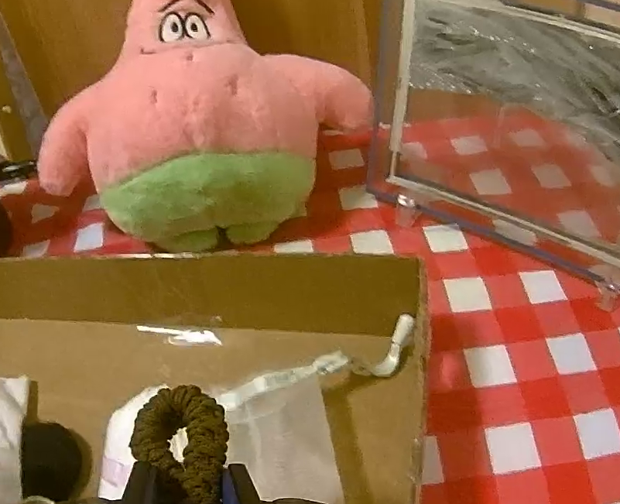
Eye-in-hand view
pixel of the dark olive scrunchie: (x=181, y=461)
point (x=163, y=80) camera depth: 34.7cm.
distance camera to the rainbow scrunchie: Not in view.
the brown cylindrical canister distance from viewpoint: Brown cylindrical canister not visible.
